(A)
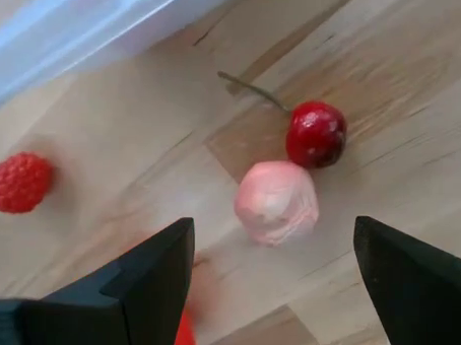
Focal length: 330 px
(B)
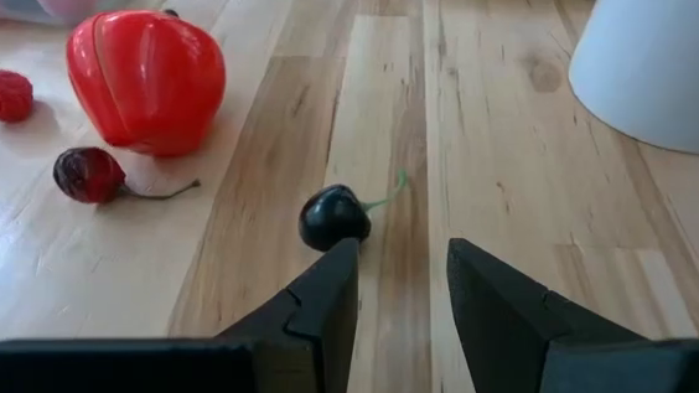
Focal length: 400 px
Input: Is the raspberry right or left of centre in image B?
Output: left
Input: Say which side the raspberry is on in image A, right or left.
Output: left
